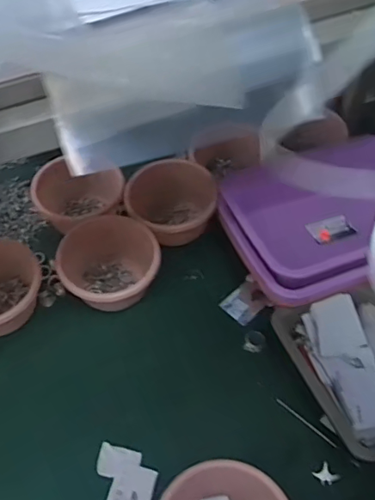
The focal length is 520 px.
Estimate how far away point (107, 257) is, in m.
0.76
